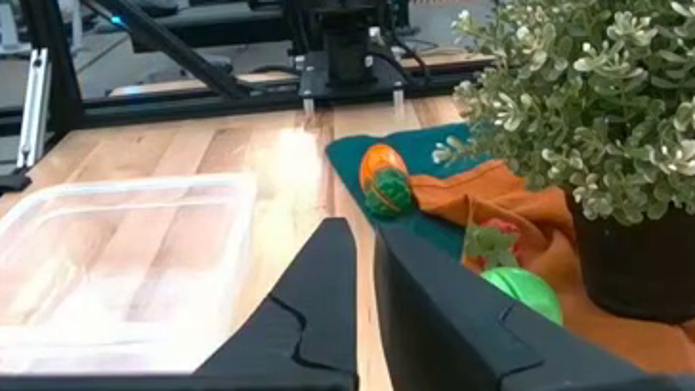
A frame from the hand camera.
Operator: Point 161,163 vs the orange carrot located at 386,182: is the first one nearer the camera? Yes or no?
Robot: no
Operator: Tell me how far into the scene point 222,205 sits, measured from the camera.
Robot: 43.3 centimetres
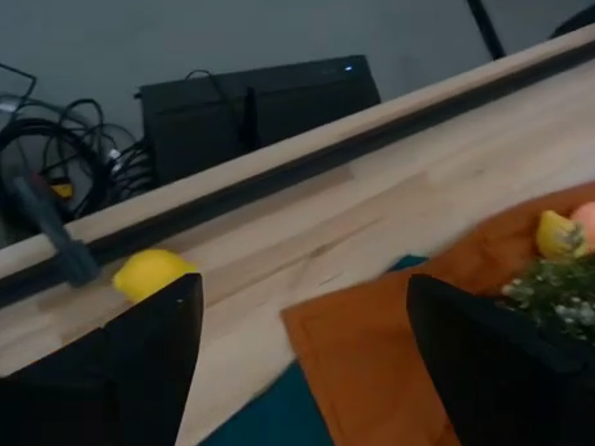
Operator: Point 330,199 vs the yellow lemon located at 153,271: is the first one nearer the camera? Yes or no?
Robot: no
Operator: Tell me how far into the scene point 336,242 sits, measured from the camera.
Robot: 39.1 centimetres
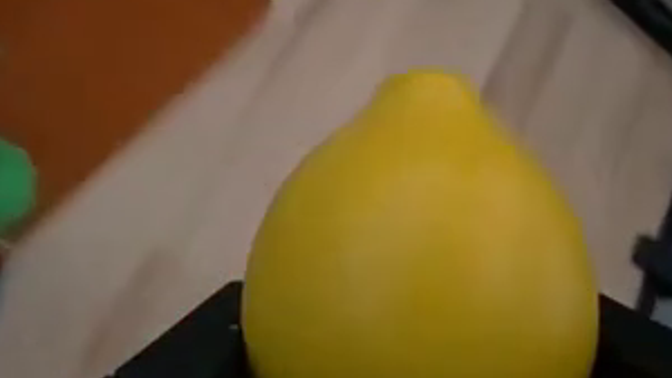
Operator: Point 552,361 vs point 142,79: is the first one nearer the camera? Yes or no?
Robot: yes
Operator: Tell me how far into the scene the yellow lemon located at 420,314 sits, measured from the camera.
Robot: 7.9 centimetres
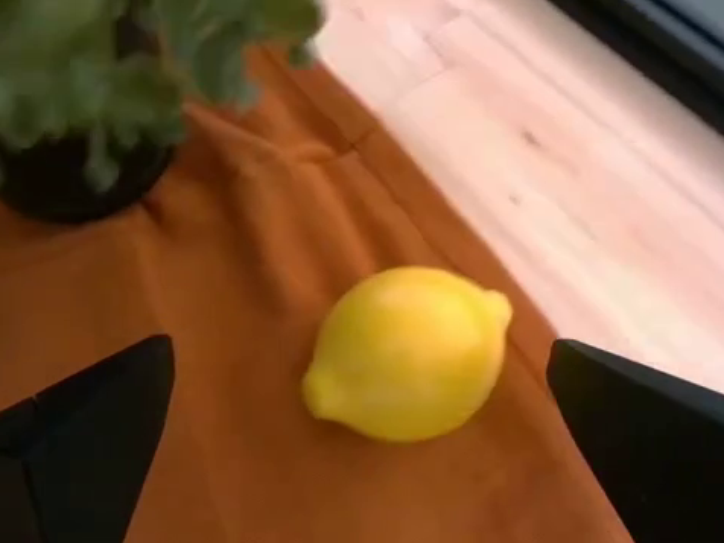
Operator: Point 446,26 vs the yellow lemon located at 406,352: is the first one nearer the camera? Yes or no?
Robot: no
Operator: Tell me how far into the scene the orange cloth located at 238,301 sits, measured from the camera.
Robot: 14.5 centimetres
